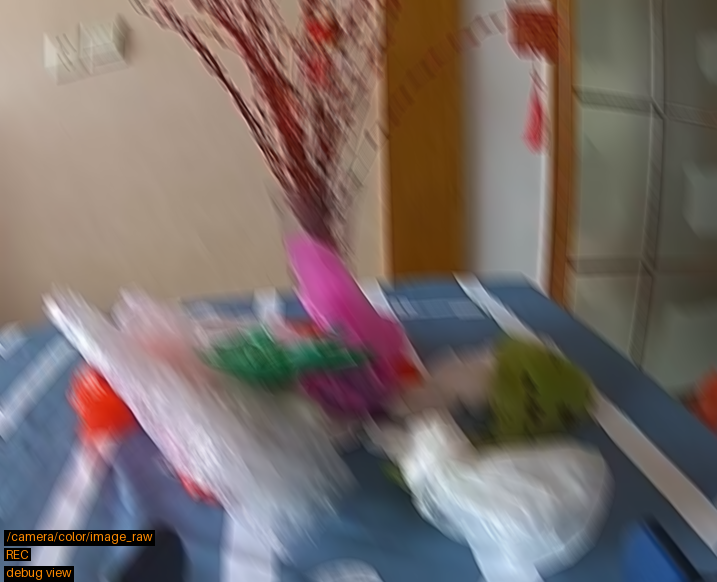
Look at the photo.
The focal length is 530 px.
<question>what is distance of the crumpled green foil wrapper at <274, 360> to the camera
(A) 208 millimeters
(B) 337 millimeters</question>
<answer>B</answer>
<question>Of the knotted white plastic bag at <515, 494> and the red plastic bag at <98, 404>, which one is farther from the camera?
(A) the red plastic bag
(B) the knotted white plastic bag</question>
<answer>A</answer>
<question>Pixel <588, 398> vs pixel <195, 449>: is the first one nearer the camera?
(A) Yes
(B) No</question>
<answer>B</answer>
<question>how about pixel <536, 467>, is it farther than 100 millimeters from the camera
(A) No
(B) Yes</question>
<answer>B</answer>
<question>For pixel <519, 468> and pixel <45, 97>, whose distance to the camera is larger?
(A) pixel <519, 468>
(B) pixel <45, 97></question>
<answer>B</answer>
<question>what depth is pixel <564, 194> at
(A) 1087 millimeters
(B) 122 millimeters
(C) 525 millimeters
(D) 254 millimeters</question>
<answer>A</answer>
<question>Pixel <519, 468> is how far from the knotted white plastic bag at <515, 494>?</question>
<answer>20 millimeters</answer>
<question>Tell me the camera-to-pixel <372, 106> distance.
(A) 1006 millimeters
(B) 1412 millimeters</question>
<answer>A</answer>
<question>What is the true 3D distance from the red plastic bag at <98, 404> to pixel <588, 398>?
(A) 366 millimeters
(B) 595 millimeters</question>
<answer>A</answer>
